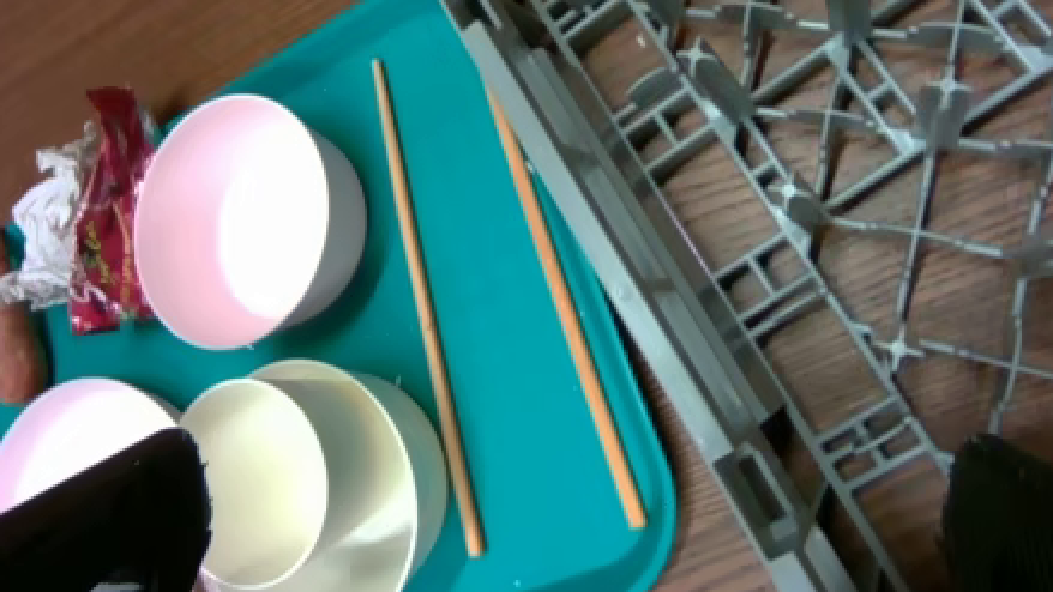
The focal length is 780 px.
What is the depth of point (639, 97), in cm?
32.8
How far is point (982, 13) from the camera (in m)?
0.282
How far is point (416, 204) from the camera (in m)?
0.382
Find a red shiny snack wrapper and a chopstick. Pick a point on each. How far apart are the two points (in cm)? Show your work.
Red shiny snack wrapper: pixel (109, 300), depth ≈ 41.1 cm
Chopstick: pixel (384, 104), depth ≈ 39.2 cm
Gap across the image ≈ 18.3 cm
Depth gap = 41.1 - 39.2 = 1.9 cm
Total distance = √(gap across the image² + depth gap²) = √(18.3² + 1.9²) = 18.4 cm
